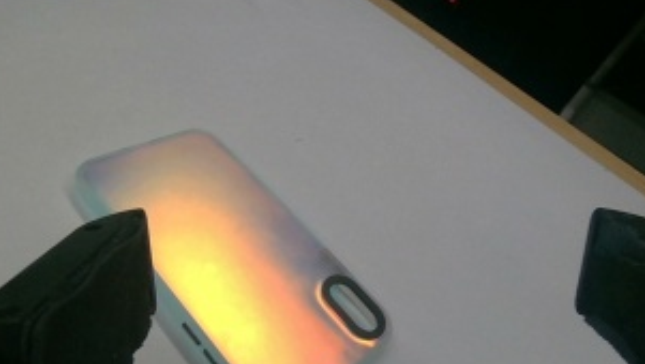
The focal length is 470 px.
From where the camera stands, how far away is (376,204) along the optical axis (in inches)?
10.48

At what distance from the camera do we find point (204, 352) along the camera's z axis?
0.17 meters

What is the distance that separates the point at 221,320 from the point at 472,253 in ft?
0.49

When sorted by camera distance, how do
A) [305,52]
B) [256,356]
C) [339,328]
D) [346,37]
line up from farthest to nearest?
1. [346,37]
2. [305,52]
3. [339,328]
4. [256,356]

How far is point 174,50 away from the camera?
31.4cm

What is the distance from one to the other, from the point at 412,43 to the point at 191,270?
13.91 inches

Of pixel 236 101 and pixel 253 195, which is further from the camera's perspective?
pixel 236 101

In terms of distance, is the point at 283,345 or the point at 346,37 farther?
the point at 346,37

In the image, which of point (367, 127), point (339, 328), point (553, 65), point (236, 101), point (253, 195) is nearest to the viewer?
point (339, 328)

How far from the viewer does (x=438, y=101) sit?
39.1 cm

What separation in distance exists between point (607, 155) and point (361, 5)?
0.30 meters

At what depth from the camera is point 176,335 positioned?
6.78 inches

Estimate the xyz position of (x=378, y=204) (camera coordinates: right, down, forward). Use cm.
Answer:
(3.2, 1.3, 26.7)

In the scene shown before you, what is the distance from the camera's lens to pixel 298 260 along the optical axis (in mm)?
217

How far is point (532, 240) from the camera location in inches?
11.38

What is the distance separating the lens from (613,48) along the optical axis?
1.40 meters

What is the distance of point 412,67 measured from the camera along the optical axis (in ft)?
1.39

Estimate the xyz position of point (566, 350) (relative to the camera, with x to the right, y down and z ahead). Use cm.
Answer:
(12.3, 8.5, 23.1)

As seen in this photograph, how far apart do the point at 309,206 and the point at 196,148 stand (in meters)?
0.07

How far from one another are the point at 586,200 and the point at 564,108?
4.477ft

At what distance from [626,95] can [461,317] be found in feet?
5.19

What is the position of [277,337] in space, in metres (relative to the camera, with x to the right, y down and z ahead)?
(-0.018, 0.062, 0.184)

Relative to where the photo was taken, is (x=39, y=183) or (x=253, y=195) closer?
(x=39, y=183)
